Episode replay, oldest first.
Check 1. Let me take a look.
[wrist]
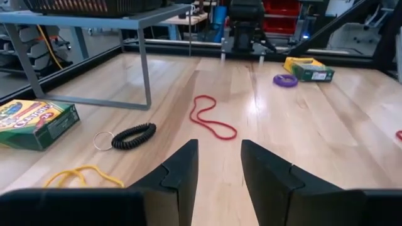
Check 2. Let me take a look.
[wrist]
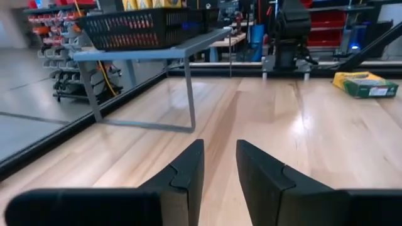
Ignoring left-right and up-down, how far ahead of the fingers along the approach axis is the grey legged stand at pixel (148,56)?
8.6 in
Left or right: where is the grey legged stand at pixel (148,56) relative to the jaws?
left
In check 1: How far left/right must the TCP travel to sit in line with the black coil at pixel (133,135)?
left by 4.1 in
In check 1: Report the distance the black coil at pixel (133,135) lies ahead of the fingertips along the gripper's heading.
5.9 in
